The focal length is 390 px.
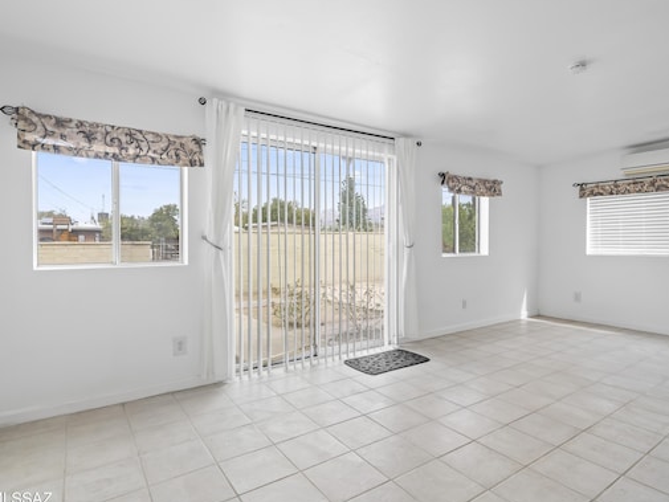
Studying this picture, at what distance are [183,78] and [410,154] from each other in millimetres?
2555

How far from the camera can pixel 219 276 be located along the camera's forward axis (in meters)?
3.36

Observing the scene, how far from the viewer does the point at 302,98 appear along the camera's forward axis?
339cm

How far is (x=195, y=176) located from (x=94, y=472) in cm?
214

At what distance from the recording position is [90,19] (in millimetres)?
2267

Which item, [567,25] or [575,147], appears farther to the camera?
[575,147]

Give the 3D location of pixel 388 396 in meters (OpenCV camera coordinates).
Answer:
(0.44, 1.15, 3.08)

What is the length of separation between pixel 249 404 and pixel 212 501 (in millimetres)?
1079

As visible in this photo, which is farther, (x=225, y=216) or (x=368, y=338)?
(x=368, y=338)

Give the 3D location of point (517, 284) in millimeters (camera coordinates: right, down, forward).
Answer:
(2829, 505, 5833)

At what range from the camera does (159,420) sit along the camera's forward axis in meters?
2.77

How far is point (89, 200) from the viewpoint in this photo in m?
3.05

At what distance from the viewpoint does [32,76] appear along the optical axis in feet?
9.08

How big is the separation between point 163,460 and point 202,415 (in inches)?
21.8

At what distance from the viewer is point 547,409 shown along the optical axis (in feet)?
9.00

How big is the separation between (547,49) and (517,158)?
338 centimetres

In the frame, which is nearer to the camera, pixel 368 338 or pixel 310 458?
pixel 310 458

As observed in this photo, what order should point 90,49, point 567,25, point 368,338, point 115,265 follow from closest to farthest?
point 567,25, point 90,49, point 115,265, point 368,338

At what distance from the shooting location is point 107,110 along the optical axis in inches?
118

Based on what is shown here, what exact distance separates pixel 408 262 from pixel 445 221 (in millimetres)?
1015

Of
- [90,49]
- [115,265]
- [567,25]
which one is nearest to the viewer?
[567,25]

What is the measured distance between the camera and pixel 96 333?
2.99m

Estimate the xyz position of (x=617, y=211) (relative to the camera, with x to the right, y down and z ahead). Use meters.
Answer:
(3.95, -0.56, 5.14)
